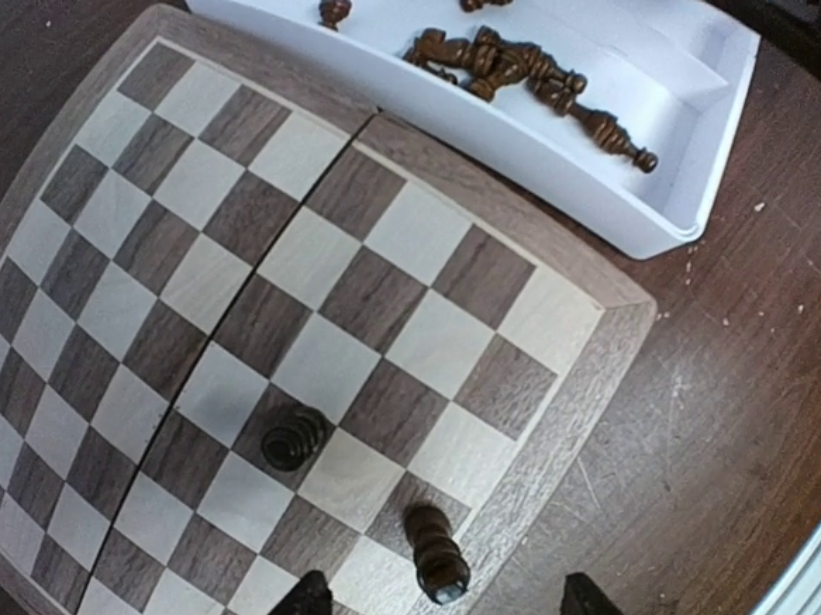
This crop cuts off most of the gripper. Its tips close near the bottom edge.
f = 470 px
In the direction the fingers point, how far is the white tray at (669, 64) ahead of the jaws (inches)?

Around 7.1 inches to go.

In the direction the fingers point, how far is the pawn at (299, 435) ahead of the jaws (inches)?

Around 1.7 inches to go.

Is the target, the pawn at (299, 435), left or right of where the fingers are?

It's left for the pawn at (299, 435).

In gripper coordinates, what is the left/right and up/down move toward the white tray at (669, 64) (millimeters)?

Move the gripper 117 millimeters to the right and 142 millimeters up.

